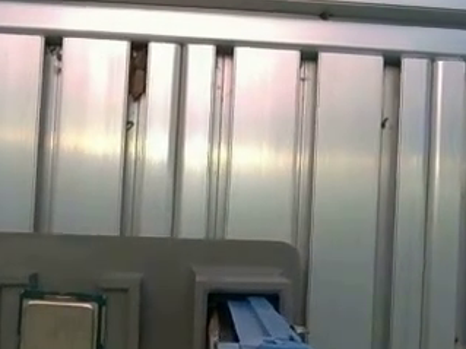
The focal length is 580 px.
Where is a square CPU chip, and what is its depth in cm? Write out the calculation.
Pixel: (59, 324)
Opposite edges: (20, 332), (102, 337)
Apparent size = sqrt((102 - 20)^2 + (337 - 332)^2) = 82 px
True size: about 3.5 cm
Distance = focal length * true size / apparent size = 580 * 3.5 / 82 = 24.8 cm
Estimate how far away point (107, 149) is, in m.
0.27
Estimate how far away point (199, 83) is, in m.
0.27
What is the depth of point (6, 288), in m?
0.25
